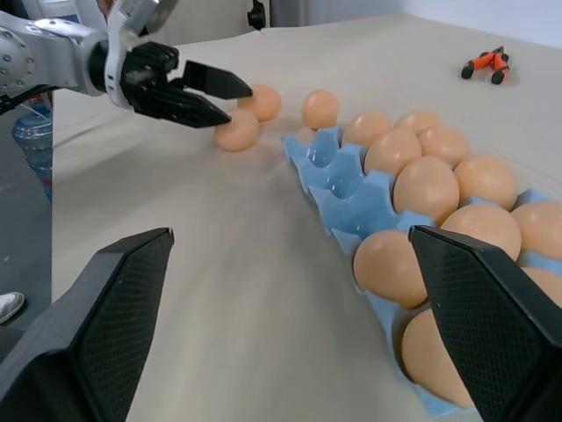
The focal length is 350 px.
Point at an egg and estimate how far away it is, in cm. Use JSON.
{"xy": [387, 272], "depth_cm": 18.6}
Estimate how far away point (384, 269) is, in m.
0.19
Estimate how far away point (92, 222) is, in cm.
27.9
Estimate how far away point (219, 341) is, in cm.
19.3
